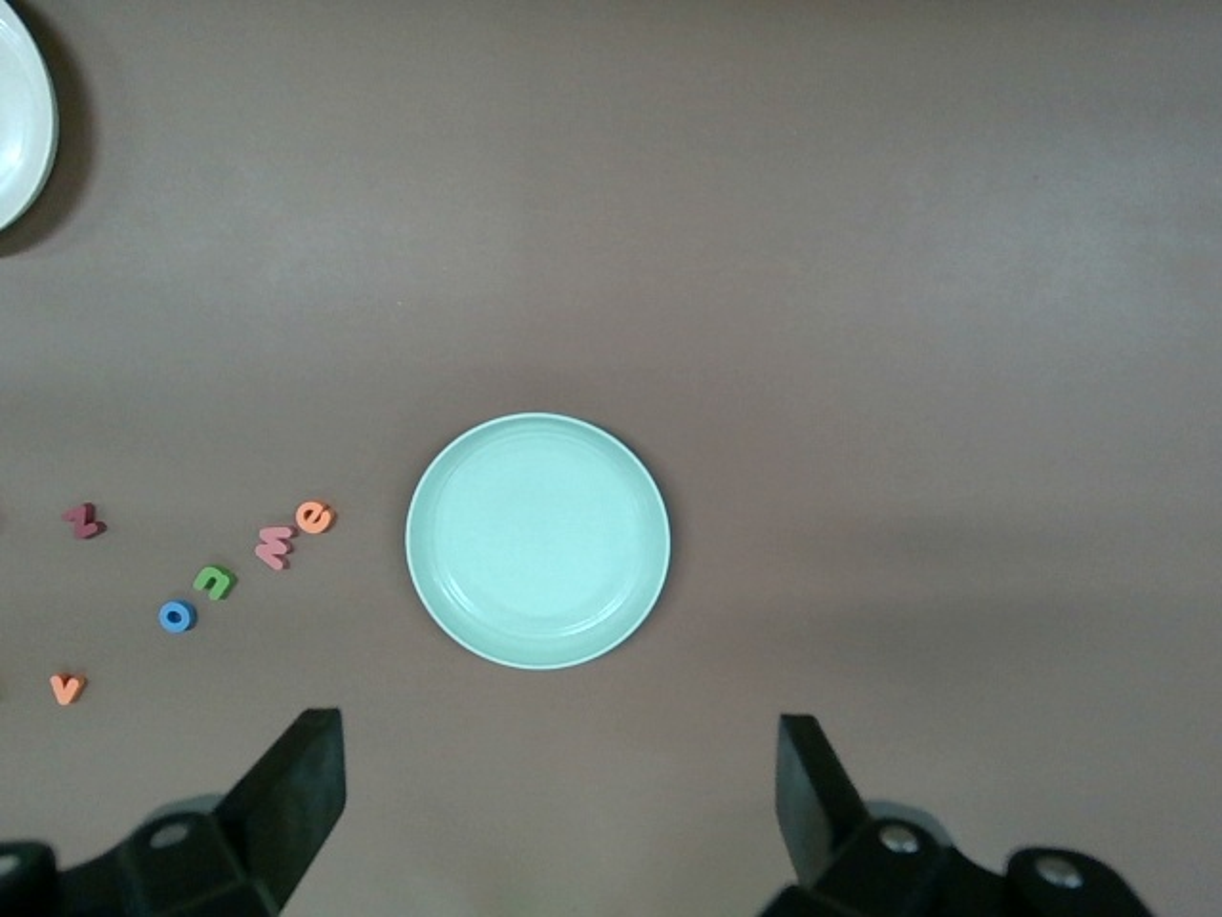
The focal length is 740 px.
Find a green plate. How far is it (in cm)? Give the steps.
Position in the image: (539, 539)
Opposite edges: (405, 541), (671, 541)
Apparent size = 671 - 405 = 266 px
Physical size ≈ 20.1 cm
Depth = focal length * physical size / apparent size = 740 * 20.1 / 266 = 55.9 cm
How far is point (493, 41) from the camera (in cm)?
52.8
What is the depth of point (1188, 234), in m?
0.543
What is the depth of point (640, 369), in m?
0.562
